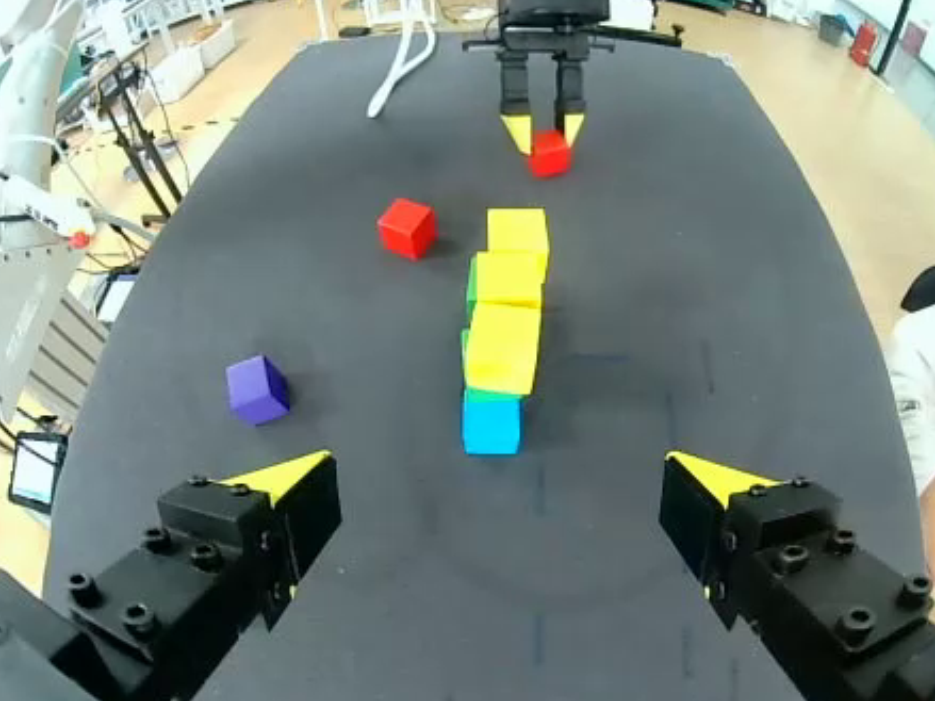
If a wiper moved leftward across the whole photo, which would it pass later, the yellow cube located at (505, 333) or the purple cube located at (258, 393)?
the purple cube
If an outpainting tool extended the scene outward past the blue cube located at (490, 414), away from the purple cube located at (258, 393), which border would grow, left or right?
right
